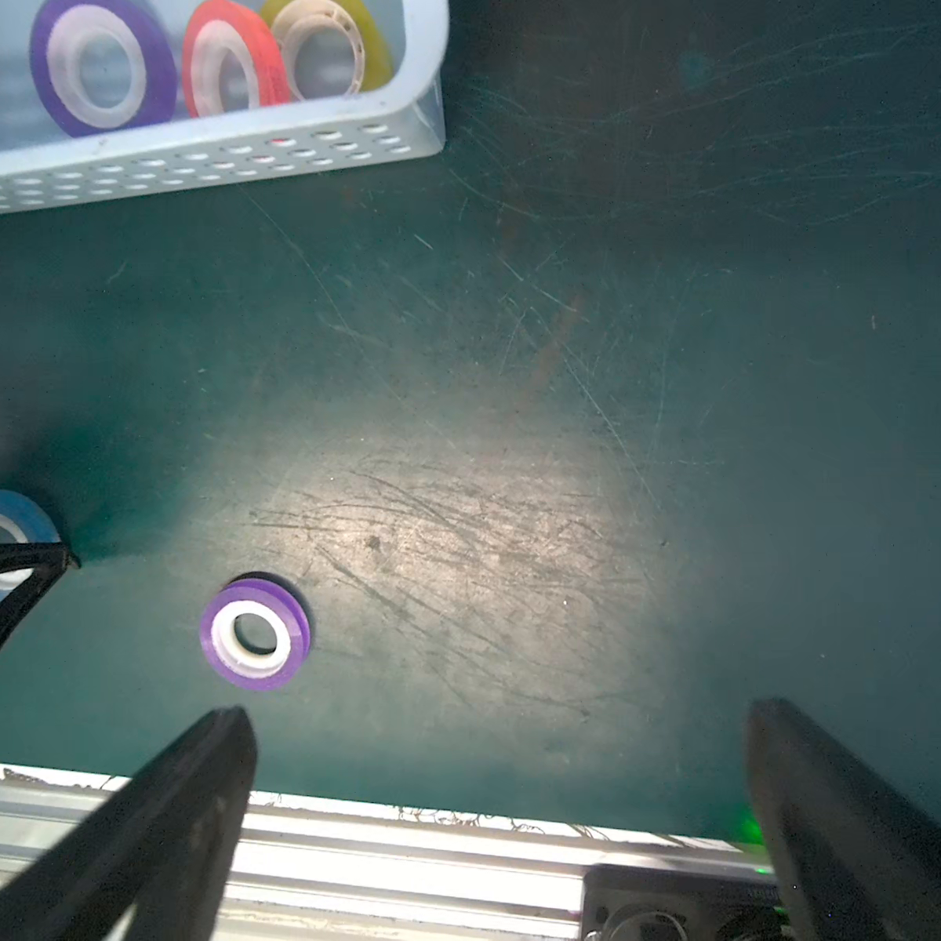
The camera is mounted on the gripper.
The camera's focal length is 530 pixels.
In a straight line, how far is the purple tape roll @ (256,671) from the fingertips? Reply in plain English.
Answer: 21.2 cm.
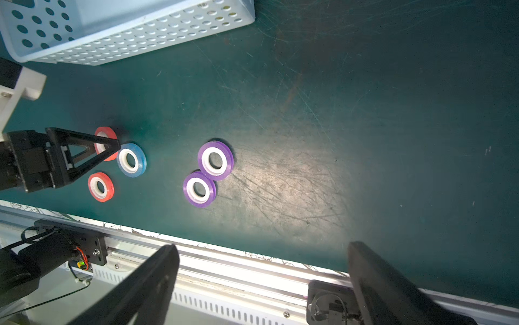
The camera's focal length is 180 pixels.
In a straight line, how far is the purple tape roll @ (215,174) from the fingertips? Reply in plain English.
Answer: 18.5 cm.
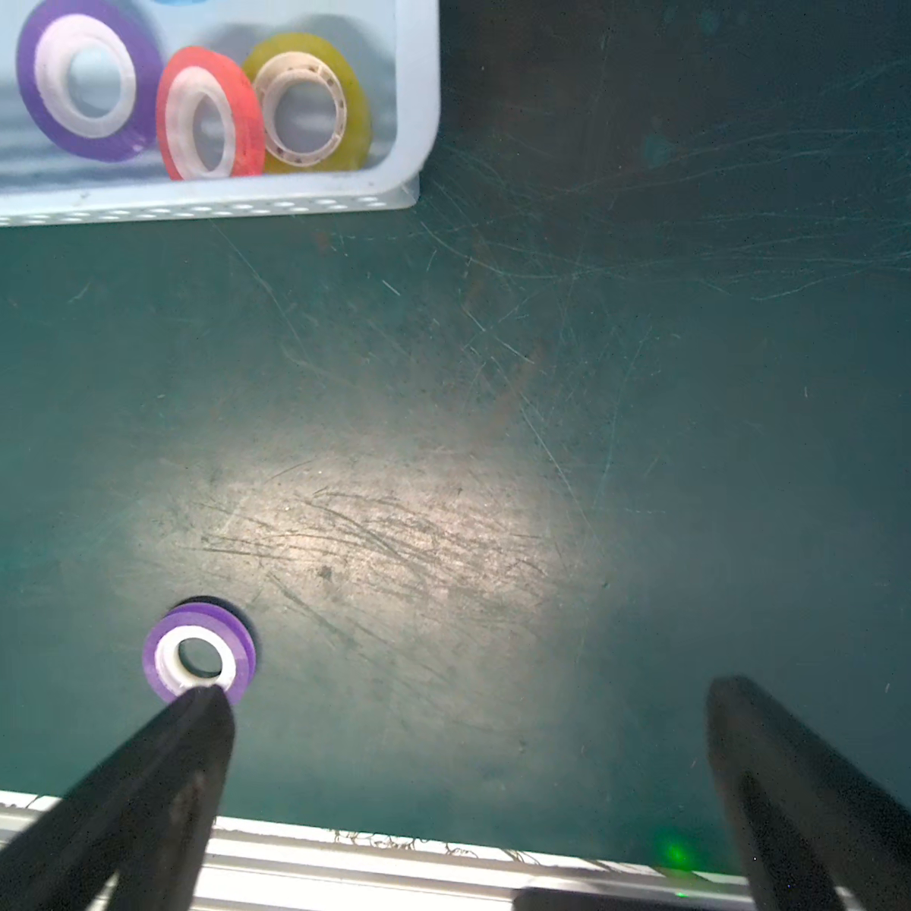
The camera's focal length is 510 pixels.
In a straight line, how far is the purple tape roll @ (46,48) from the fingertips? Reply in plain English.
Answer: 27.6 cm.
